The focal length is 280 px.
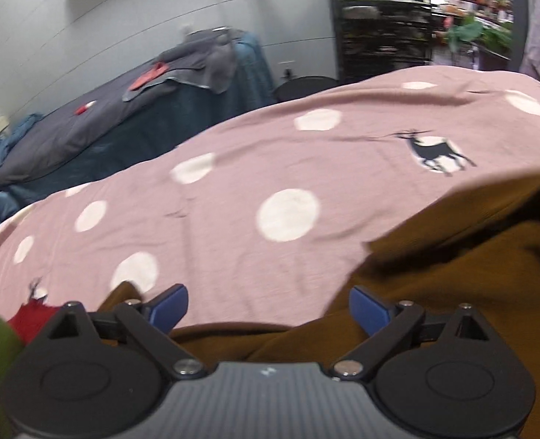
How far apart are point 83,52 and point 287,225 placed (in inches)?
68.31

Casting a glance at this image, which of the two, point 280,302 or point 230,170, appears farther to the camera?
point 230,170

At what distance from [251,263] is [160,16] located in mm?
1444

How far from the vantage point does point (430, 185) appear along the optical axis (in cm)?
25.9

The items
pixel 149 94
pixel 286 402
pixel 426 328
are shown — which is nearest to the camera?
pixel 286 402

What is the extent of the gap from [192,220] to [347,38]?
87.0 centimetres

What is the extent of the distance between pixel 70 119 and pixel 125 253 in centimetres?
107.4

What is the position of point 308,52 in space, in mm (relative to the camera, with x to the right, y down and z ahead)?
(196, -842, 1193)

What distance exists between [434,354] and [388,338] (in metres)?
0.01

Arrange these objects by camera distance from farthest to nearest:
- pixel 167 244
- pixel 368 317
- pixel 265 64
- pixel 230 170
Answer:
pixel 265 64
pixel 230 170
pixel 167 244
pixel 368 317

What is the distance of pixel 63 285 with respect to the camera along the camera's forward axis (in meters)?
0.29

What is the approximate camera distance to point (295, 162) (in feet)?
1.12

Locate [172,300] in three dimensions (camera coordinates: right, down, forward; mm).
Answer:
(-44, 37, 115)

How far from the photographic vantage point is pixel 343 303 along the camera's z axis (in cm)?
20.3

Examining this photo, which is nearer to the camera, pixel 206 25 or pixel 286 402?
pixel 286 402

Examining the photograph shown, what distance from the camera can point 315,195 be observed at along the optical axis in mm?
300

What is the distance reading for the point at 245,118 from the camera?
0.44 meters

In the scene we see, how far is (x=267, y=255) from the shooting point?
0.27 m

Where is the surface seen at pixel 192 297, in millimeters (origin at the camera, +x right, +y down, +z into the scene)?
(-76, 76, 252)

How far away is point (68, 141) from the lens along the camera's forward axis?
81.3cm

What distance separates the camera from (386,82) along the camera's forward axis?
1.292ft

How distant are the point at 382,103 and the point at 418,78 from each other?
0.10 m

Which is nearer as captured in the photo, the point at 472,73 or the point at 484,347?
the point at 484,347
